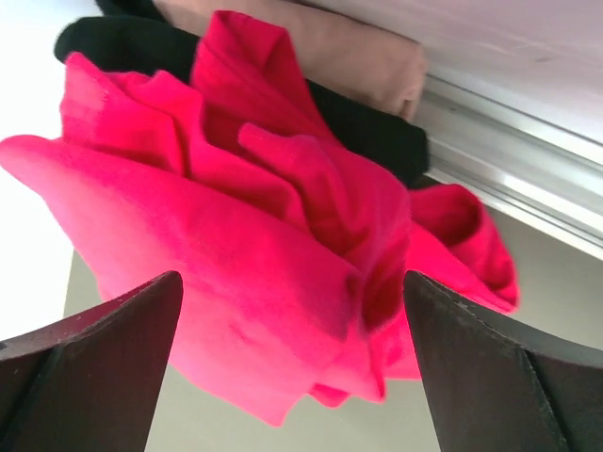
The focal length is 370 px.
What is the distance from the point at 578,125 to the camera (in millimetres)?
192

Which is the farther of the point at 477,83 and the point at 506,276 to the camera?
the point at 506,276

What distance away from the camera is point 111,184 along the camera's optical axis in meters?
0.165

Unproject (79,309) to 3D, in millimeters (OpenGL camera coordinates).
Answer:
(-284, -103, -468)

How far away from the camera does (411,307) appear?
0.461 ft

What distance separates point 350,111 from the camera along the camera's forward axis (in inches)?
6.98

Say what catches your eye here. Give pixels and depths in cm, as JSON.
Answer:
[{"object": "top t-shirt", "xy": [254, 245], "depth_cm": 14.7}]

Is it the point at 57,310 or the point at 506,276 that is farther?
the point at 57,310

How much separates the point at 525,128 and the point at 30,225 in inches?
18.09

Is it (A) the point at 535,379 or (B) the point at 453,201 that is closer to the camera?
(A) the point at 535,379

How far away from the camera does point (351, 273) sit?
145 mm

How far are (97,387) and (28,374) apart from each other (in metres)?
0.025

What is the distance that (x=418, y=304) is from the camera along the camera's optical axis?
0.132 meters

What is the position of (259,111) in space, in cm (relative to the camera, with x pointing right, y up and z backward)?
(-1.8, 5.2, -16.1)

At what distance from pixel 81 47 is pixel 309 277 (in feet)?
0.571

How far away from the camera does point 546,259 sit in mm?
237

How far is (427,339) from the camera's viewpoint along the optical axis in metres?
0.123

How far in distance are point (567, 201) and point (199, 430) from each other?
1.368ft
